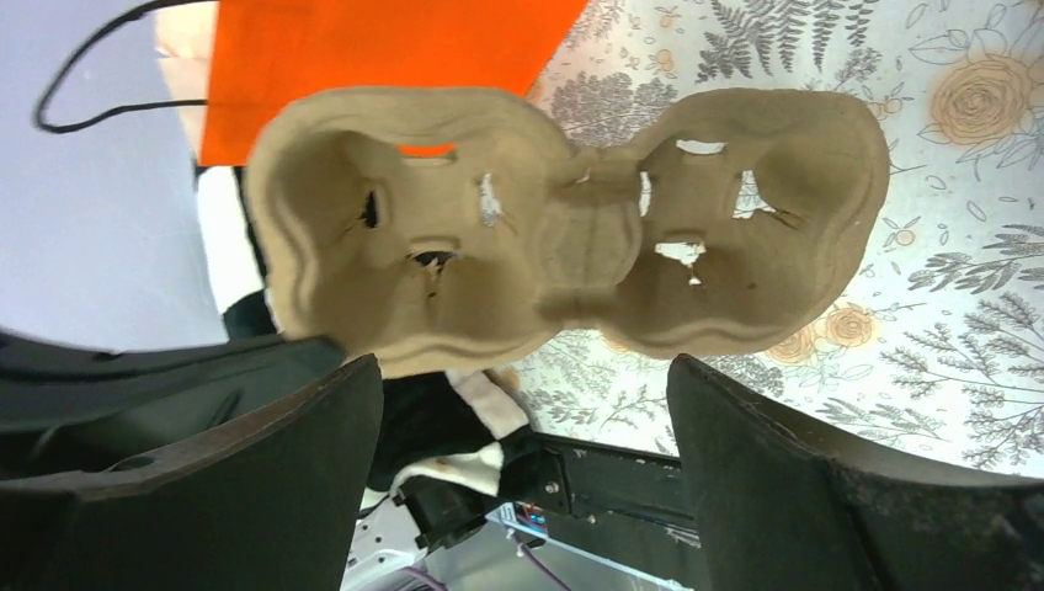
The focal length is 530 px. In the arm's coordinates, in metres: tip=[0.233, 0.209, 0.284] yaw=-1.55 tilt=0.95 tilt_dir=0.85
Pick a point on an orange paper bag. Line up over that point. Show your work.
Orange paper bag: at (298, 48)
Going straight down, the gripper lands at: (708, 295)
Gap right in the picture ≈ -0.265 m
Gap up in the picture ≈ 0.119 m
Picture right, in the arm's axes = (cos(yaw), sin(yaw)) = (cos(-1.55), sin(-1.55)) = (0.021, -1.000)
Picture up, in the arm's axes = (-sin(yaw), cos(yaw)) = (1.000, 0.021)
Move = gap right × picture right + gap up × picture up = -0.265 × (0.021, -1.000) + 0.119 × (1.000, 0.021) = (0.113, 0.267) m
Goal = tip + move = (0.233, 0.209) + (0.113, 0.267) = (0.346, 0.476) m
Distance to move = √(0.113² + 0.267²) = 0.290 m
Lined up already (within 0.02 m)? 0.290 ≥ 0.02, so no
